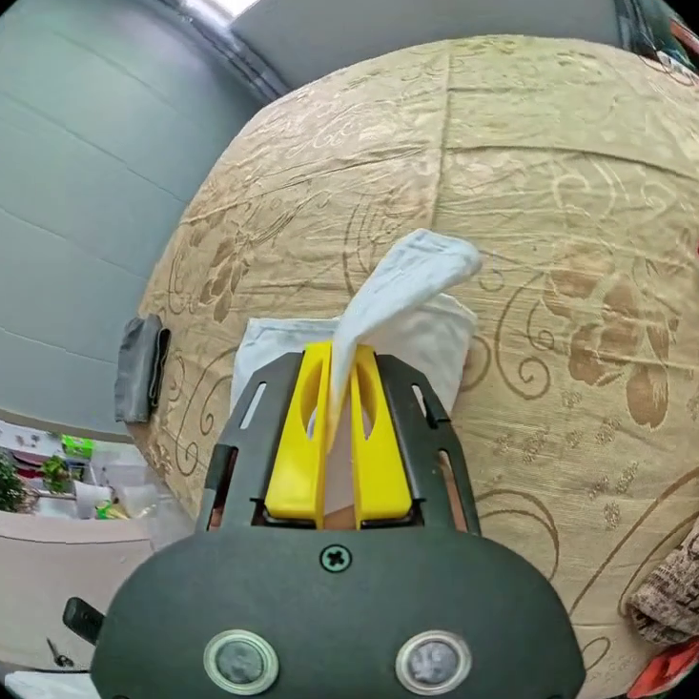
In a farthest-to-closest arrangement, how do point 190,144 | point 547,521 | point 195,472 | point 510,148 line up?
point 190,144 > point 195,472 > point 510,148 > point 547,521

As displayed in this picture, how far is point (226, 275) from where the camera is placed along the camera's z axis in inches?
28.86

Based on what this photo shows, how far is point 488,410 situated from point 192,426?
2.249ft

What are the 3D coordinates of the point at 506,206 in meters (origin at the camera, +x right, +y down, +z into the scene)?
(0.280, -0.254, 0.388)

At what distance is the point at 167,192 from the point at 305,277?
1973 mm

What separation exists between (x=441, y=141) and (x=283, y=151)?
0.639 meters

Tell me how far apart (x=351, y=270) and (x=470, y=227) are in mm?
235

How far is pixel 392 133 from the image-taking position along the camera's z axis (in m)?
0.578

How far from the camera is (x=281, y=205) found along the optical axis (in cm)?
70.2

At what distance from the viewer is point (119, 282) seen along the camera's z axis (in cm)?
144.8

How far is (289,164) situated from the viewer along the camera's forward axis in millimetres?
775

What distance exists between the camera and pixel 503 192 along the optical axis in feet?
1.298

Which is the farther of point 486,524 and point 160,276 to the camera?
point 160,276

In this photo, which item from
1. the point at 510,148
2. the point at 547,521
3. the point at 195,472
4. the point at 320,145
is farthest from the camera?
the point at 320,145

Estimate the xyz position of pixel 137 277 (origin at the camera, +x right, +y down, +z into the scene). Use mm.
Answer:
(-1553, -539, 1556)

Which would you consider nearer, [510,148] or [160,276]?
[510,148]

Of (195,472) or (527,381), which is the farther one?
(195,472)

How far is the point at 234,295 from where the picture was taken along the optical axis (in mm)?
680

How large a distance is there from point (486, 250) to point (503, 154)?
254 mm

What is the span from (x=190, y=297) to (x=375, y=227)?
0.690m

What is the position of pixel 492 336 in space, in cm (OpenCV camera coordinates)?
(20.8, -2.0, 35.8)

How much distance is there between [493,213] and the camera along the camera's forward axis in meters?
0.398

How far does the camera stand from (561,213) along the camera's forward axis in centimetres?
33.8
